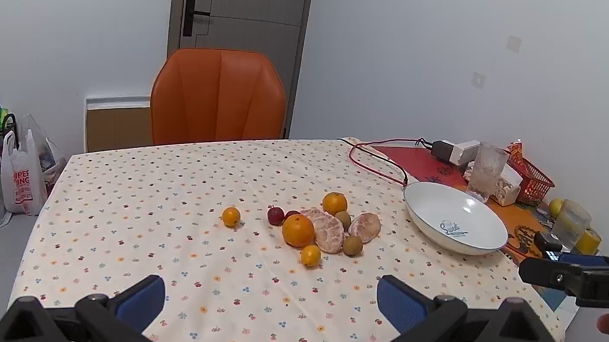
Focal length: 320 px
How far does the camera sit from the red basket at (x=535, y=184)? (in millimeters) approximately 653 mm
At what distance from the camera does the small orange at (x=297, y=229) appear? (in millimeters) approximately 410 mm
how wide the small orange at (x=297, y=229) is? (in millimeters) approximately 42 mm
